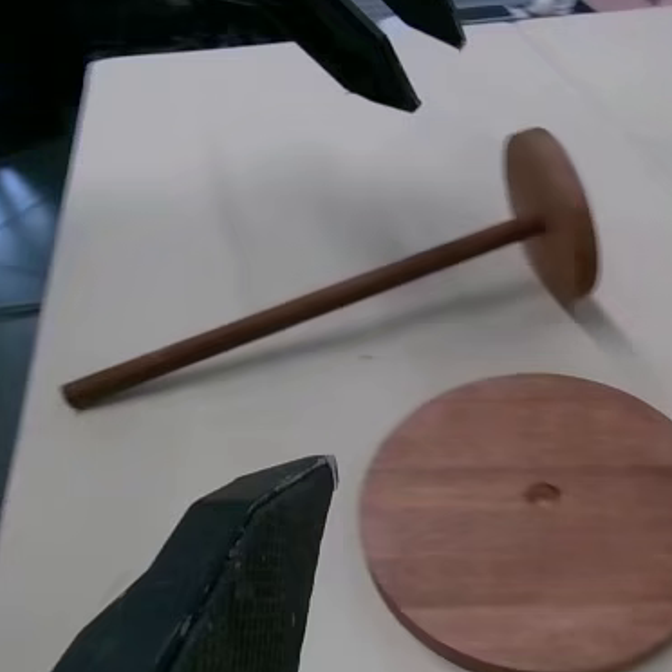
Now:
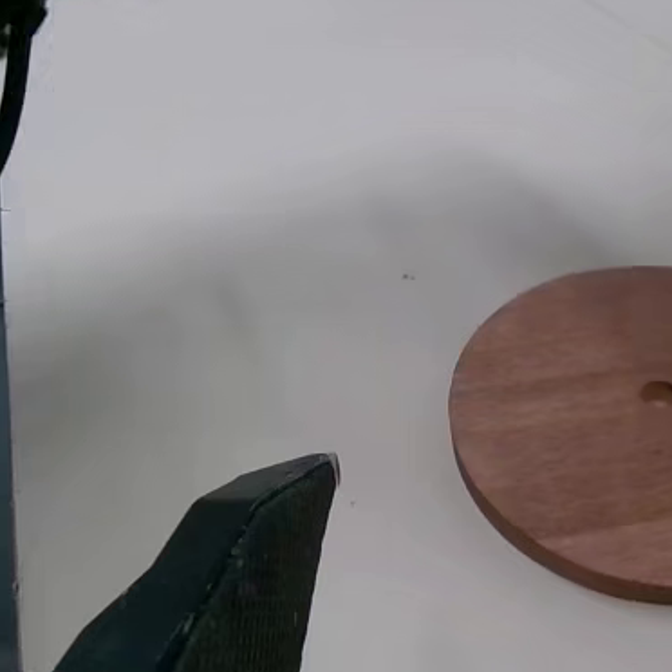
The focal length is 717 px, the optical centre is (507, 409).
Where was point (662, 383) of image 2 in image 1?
[548, 485]
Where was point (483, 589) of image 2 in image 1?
[352, 643]
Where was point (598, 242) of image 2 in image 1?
[540, 347]
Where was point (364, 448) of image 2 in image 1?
hidden
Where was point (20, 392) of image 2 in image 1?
[26, 419]
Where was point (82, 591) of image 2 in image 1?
[34, 595]
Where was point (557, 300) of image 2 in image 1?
[482, 398]
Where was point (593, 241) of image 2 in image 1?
[536, 344]
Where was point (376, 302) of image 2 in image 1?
[334, 378]
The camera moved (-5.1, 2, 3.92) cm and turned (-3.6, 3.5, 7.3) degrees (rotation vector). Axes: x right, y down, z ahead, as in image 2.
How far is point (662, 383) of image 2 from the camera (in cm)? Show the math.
In image 1: (548, 485)
Lens distortion: small
With the camera's turn undone = (548, 485) rotated by (3.6, -3.5, -7.3) degrees = (511, 437)
Shift in x = 511 - 662 = -151 px
Pixels from centre = 511 - 507 = 4 px
Depth = (focal length * move right - pixels from centre * move ahead) / shift = (717 * (-5.1) - 4 * 3.92) / (-151) = (-3656.7 - 15.68) / (-151) = -3672.38 / (-151) = 24.3 cm
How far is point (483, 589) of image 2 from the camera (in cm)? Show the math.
In image 1: (352, 643)
Lens distortion: small
With the camera's turn undone = (352, 643) rotated by (3.6, -3.5, -7.3) degrees = (337, 617)
Shift in x = 337 - 483 = -146 px
Pixels from centre = 337 - 507 = -170 px
Depth = (focal length * move right - pixels from centre * move ahead) / shift = (717 * (-5.1) - (-170) * 3.92) / (-146) = (-3656.7 - (-666.4)) / (-146) = -2990.3 / (-146) = 20.5 cm
